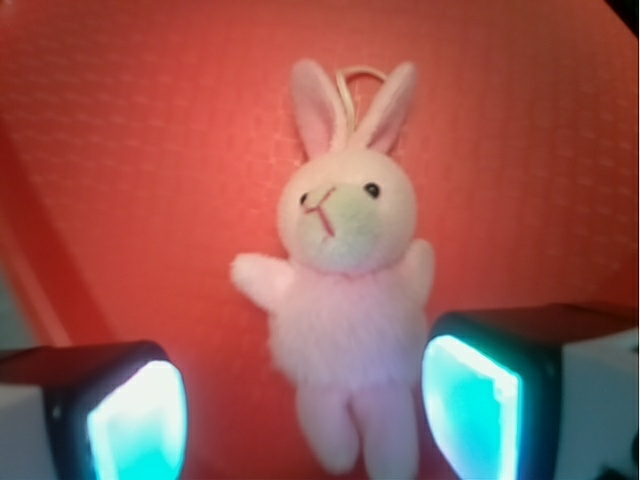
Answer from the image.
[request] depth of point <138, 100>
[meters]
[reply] approximately 0.109 m
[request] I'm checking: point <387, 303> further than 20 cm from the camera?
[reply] no
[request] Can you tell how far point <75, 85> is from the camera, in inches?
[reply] approximately 4.4 in
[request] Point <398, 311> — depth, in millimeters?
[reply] approximately 82 mm
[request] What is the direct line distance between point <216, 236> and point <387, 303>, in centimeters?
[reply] approximately 5.6 cm
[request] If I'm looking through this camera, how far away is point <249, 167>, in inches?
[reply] approximately 4.1 in
